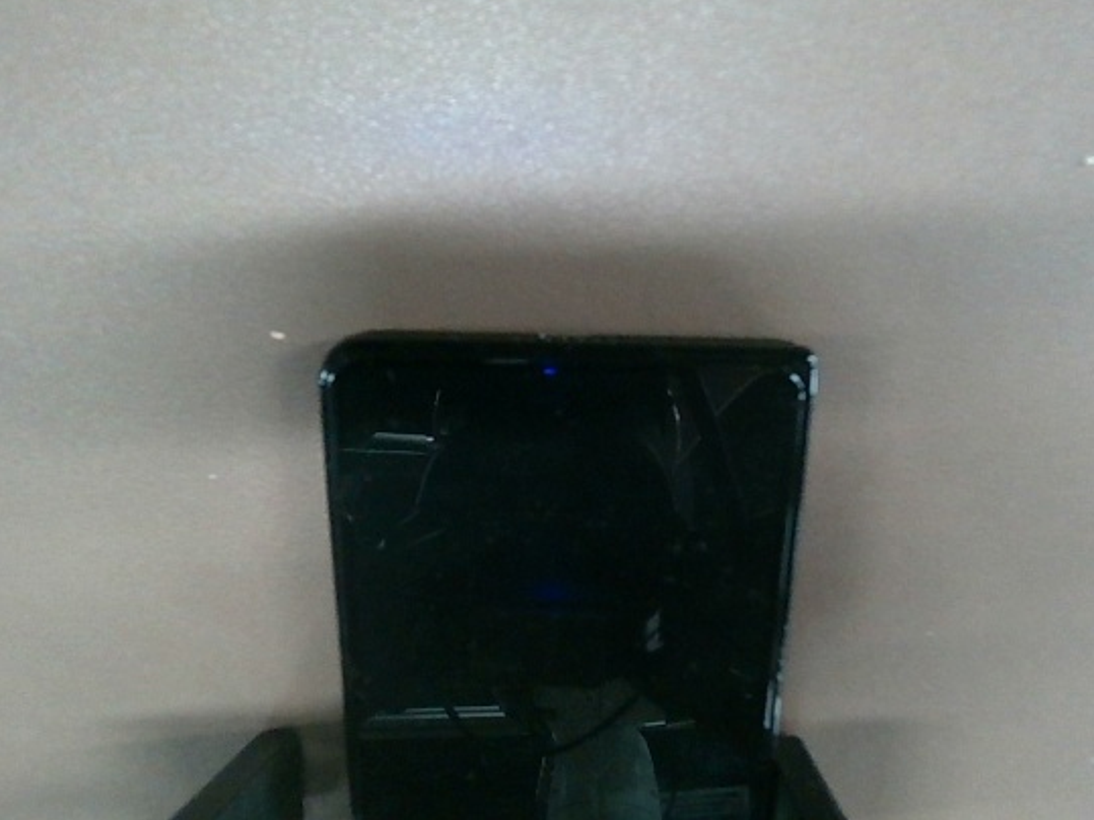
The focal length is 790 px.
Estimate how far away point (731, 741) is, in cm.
12.8
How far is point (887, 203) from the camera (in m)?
0.114
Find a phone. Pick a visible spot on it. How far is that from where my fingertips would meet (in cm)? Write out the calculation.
Where the fingertips would meet: at (535, 753), depth ≈ 16.4 cm
Phone: at (563, 510), depth ≈ 11.6 cm
Ahead = object depth - fingertip depth = 11.6 - 16.4 = -4.8 cm
Right of the fingertips ≈ 0.7 cm
Down from the fingertips ≈ -5.3 cm
Distance = √(ahead² + right² + down²) = √((-4.8)² + 0.7² + (-5.3)²) = 7.2 cm
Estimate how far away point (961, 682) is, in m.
0.139
